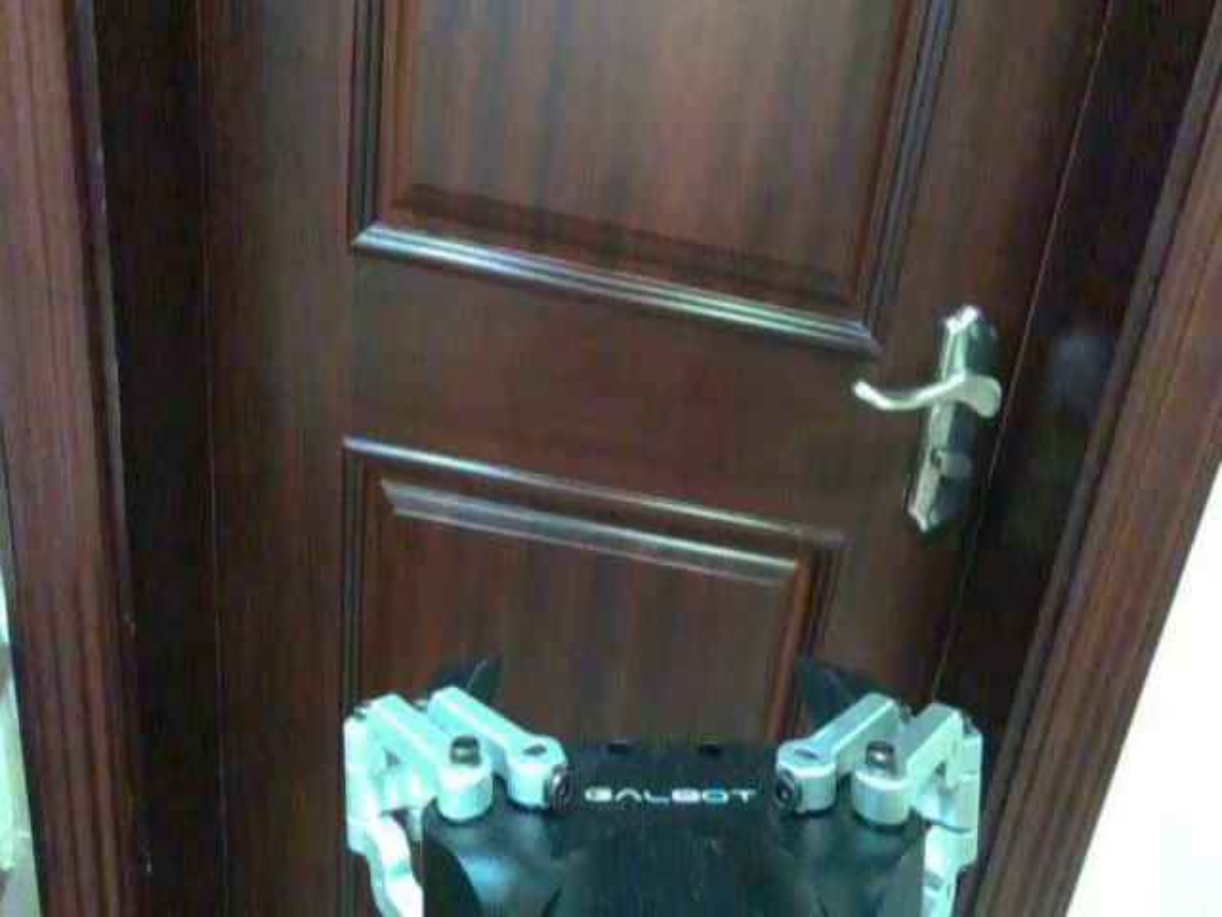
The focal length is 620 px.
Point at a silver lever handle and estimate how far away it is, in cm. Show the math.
Position in the image: (974, 390)
Edges: (854, 387), (1001, 396)
Size in the image = sqrt((1001 - 854)^2 + (396 - 387)^2) = 147 px
Physical size: about 11.7 cm
Distance = focal length * physical size / size in the image = 620 * 11.7 / 147 = 49.3 cm
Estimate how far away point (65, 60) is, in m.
0.37
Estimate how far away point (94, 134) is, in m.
0.39
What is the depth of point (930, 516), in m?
0.55
